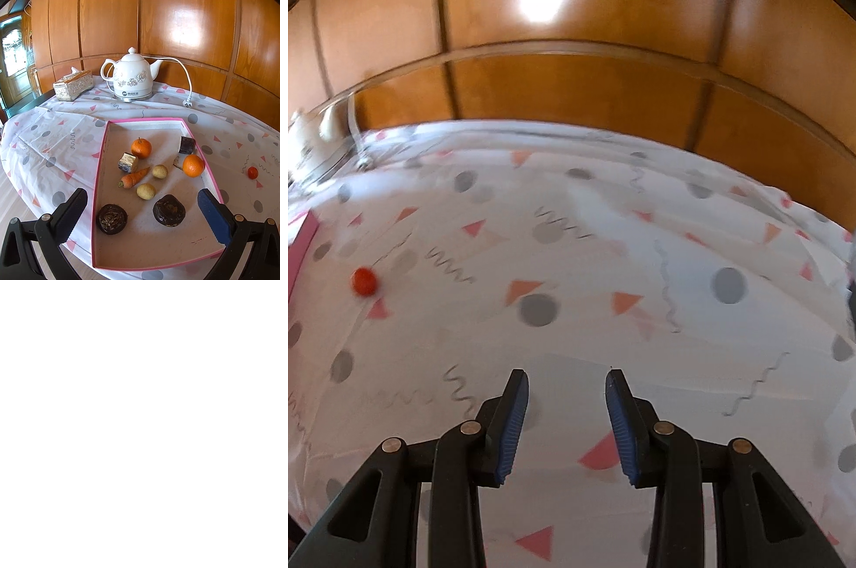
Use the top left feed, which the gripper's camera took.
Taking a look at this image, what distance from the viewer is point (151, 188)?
0.191 meters

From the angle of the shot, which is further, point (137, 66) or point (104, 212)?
point (137, 66)

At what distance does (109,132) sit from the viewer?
30.9 cm

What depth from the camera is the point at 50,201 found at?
0.186 meters

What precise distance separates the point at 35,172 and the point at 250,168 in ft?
1.641

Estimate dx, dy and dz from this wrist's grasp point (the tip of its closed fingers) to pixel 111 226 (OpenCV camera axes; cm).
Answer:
(-3.9, 6.6, 1.4)

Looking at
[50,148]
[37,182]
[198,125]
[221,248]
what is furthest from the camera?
[198,125]

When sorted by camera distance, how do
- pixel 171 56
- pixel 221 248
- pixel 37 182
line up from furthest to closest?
pixel 171 56, pixel 37 182, pixel 221 248

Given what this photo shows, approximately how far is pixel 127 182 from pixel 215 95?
48.8cm

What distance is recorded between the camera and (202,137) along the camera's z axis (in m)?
0.316

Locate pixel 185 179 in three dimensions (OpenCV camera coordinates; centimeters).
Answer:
(8.3, 7.1, 22.3)

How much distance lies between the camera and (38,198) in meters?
0.194

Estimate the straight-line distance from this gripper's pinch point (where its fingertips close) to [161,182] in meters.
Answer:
0.103

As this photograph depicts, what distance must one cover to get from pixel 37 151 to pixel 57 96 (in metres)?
0.359

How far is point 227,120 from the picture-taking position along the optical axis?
13.97 inches

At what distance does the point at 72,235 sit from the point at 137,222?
113 mm

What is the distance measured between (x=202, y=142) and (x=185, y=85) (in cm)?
30.5

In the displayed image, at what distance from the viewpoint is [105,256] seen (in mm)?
123

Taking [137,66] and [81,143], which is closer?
[81,143]

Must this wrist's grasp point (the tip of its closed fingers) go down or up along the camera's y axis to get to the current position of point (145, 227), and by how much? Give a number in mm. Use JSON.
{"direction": "down", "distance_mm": 81}

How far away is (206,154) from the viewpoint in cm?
27.3

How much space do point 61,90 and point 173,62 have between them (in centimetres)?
48.5

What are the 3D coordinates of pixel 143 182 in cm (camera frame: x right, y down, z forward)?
(0.6, 7.3, 21.9)

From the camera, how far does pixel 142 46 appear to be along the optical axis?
47.2cm

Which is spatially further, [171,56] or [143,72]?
[171,56]

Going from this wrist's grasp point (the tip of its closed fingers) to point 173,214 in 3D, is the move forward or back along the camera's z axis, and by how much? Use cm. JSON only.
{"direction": "forward", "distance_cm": 2.2}

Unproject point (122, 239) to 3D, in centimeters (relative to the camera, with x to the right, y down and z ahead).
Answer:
(-2.5, 13.7, 14.6)
